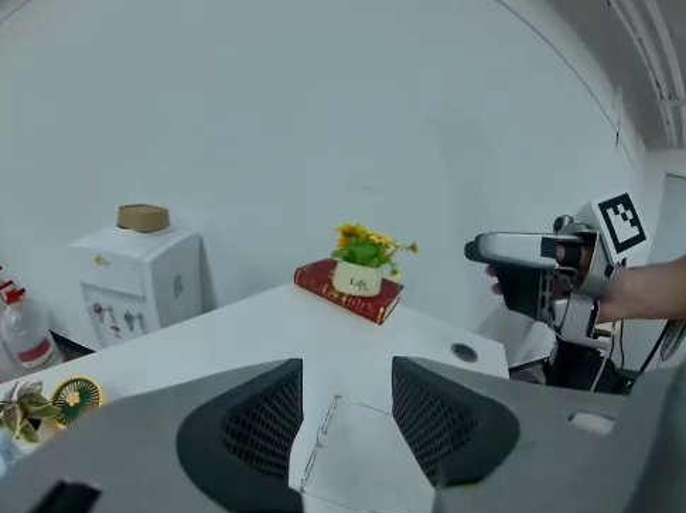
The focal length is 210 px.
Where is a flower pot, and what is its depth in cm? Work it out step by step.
Position in the image: (352, 280)
Endpoints: (334, 275), (380, 284)
Size in the image = √((380 − 334)² + (284 − 275)²) = 47 px
Physical size ≈ 11.5 cm
Distance = focal length × physical size / size in the image = 210 × 11.5 / 47 = 51.4 cm
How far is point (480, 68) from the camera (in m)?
0.63
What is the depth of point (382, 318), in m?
0.49
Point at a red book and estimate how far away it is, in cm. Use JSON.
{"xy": [314, 277], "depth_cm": 58.0}
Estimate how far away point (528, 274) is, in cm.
19.6
